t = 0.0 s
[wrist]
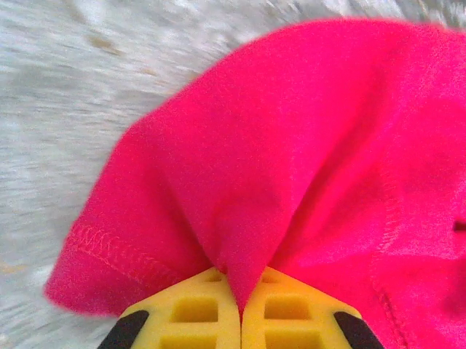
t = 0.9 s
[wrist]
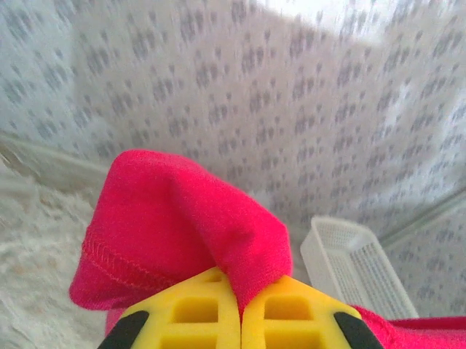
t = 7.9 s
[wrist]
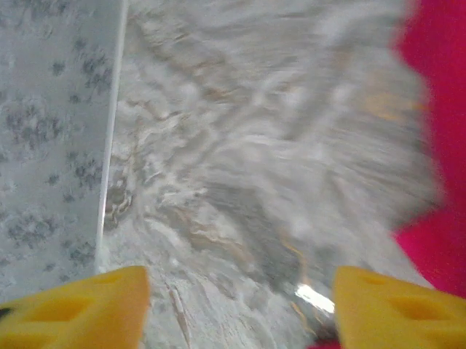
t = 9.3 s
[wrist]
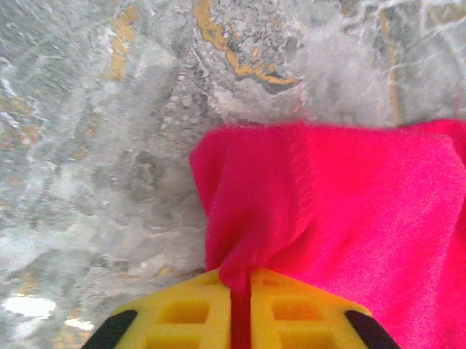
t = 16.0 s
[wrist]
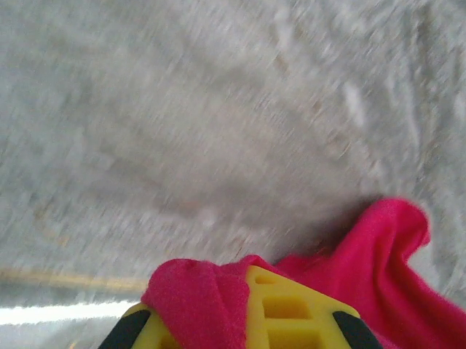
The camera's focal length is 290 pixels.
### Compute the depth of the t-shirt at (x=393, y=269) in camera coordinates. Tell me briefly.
0.201 meters from the camera.

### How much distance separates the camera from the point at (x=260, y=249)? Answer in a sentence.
The point at (x=260, y=249) sits about 0.158 meters away.

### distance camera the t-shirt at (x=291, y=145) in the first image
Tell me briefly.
About 0.107 meters from the camera.

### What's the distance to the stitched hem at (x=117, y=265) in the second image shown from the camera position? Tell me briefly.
Around 0.099 meters.

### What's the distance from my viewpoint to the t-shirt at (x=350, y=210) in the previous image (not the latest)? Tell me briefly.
About 0.115 meters from the camera.

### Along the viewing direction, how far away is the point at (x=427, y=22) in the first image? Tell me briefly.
Roughly 0.133 meters from the viewpoint.

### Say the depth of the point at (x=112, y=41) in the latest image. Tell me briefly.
About 0.098 meters.

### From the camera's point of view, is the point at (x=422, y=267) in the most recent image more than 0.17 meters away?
Yes

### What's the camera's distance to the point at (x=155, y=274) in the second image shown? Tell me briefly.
0.101 meters or so.

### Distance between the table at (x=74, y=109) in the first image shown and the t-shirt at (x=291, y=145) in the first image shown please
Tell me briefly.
0.078 meters

